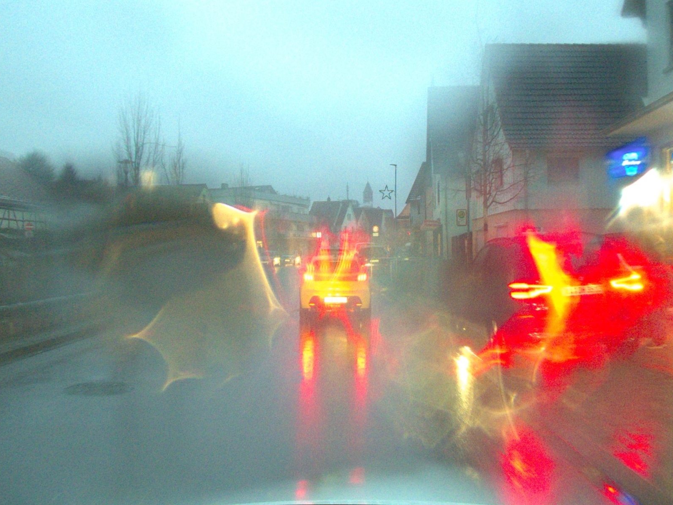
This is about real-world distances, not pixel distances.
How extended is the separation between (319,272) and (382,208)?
2108 inches

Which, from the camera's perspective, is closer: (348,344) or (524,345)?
(524,345)

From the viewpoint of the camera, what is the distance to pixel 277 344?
11.3 meters

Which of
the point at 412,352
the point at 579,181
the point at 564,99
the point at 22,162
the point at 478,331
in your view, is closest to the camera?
the point at 412,352

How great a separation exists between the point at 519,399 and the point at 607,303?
1.98 metres

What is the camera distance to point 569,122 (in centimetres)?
2717

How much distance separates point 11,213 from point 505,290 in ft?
164

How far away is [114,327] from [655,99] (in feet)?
36.0

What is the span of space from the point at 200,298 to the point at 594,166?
51.4ft

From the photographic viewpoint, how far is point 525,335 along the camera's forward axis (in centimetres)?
844

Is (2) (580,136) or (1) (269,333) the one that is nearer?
(1) (269,333)

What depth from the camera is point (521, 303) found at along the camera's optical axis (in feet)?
27.8

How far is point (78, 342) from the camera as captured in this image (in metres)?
11.7

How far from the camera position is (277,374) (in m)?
8.64

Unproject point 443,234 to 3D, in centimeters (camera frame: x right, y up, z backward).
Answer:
(612, 100, -3908)

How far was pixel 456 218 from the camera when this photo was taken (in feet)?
128

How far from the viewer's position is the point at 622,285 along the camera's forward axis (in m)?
8.37

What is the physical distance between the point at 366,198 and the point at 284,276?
2113 inches

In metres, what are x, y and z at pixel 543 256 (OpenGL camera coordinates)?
(2.58, -0.05, -8.49)

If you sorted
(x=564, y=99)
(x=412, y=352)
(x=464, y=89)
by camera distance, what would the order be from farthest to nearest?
(x=564, y=99), (x=464, y=89), (x=412, y=352)

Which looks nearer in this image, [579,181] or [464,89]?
[464,89]

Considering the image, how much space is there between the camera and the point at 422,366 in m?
9.16

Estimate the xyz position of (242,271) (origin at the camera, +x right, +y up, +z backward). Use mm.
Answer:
(-7424, -1392, -53309)
